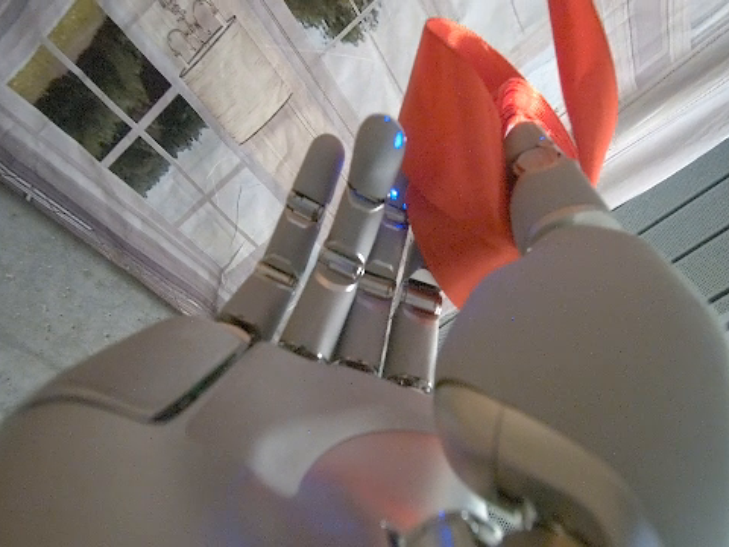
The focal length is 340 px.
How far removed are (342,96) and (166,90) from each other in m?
0.25

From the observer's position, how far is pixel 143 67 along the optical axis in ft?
1.65

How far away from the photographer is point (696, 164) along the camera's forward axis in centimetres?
145.4

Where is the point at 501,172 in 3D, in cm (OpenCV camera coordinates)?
(4.1, -2.8, 9.8)

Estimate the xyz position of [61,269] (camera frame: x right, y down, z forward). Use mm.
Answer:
(-507, -5, 612)

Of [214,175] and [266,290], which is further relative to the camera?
[214,175]

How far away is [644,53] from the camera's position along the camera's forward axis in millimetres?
539

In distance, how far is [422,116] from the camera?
110 mm

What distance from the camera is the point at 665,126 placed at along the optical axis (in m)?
0.60

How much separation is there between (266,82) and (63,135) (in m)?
0.31

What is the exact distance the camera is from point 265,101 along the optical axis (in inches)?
20.96

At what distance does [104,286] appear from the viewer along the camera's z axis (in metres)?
0.66

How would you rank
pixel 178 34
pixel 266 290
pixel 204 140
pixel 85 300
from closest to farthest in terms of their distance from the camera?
pixel 266 290
pixel 178 34
pixel 204 140
pixel 85 300

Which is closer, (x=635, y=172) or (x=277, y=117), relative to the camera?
(x=277, y=117)

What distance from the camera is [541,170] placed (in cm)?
9.0

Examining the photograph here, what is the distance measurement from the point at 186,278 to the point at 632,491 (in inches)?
29.22

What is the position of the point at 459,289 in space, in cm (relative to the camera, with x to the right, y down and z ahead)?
(3.3, 0.5, 11.2)

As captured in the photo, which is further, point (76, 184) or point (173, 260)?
point (173, 260)

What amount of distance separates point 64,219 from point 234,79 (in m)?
0.36

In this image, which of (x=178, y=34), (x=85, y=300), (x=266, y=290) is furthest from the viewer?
(x=85, y=300)

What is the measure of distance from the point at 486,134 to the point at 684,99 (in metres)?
0.76

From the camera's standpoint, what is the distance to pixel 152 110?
1.745 feet

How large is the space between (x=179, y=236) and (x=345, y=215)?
614mm
